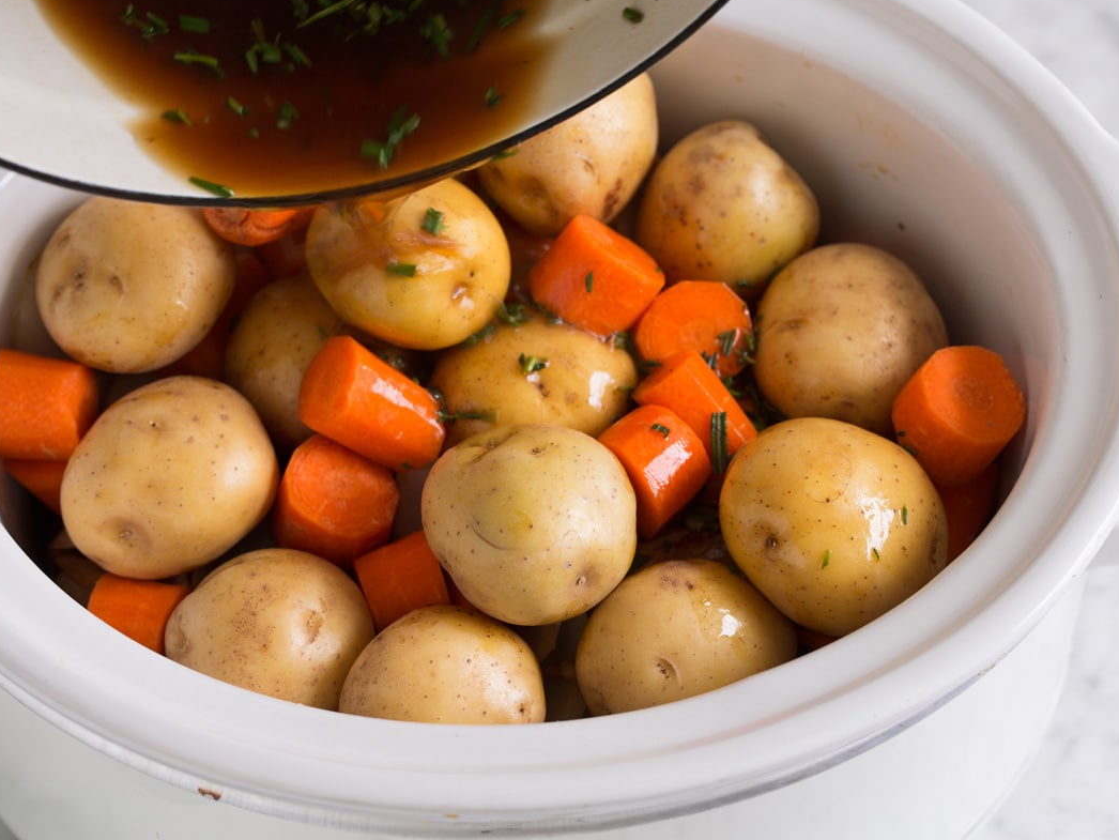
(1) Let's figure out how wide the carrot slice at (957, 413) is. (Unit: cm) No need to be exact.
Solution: 3 cm
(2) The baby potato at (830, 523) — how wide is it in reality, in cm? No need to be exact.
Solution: 5 cm
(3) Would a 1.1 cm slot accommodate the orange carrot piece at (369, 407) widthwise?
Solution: No
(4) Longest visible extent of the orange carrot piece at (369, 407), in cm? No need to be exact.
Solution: 4 cm
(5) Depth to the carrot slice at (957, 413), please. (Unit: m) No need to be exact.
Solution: 0.43 m
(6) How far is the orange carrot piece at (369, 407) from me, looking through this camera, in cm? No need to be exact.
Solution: 44 cm
